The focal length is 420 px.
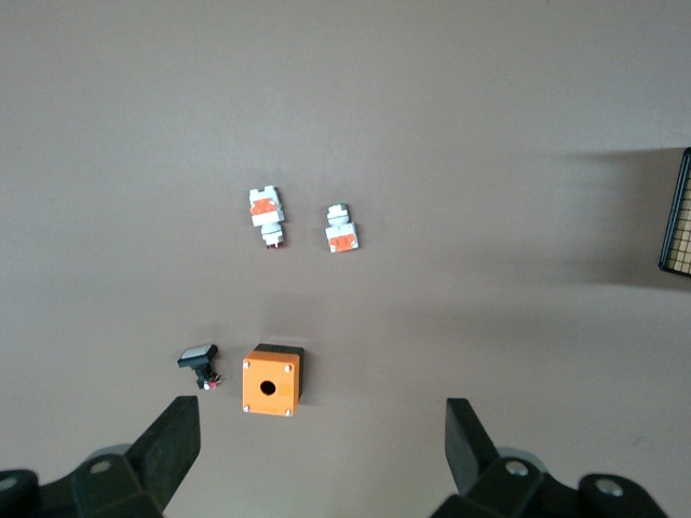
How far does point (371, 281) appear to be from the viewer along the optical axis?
0.593 m

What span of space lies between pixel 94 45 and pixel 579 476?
0.929 m

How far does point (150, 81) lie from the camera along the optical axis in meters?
0.581

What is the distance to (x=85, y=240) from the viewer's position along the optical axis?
62.9 centimetres

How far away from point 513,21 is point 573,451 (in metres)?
0.596

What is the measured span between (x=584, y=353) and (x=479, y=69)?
16.12 inches

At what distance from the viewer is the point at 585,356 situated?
1.896 ft

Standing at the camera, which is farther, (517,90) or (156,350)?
(156,350)

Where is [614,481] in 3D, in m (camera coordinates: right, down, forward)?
(0.062, 0.051, 0.097)

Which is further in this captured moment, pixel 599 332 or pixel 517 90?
pixel 599 332

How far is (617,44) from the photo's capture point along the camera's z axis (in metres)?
0.514

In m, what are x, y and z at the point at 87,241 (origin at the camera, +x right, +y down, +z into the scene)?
(-0.395, -0.034, 0.628)

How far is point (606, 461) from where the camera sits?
599 mm

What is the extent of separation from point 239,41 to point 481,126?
13.51 inches

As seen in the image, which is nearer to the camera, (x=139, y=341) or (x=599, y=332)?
(x=599, y=332)

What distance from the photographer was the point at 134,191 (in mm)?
609

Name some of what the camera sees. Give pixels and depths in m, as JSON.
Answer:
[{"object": "orange box", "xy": [271, 380], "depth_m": 0.565}]

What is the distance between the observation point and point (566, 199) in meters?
0.549
